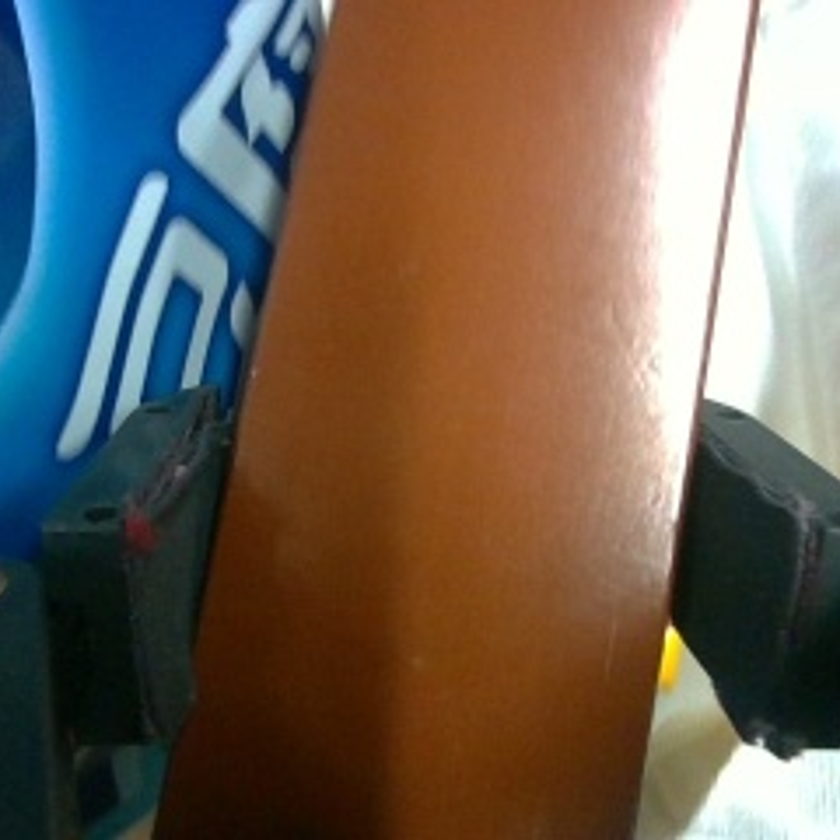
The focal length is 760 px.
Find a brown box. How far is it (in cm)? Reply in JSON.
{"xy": [481, 351], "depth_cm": 8.5}
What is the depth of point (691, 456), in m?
0.082
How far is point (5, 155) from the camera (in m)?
0.077
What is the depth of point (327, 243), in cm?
8.9
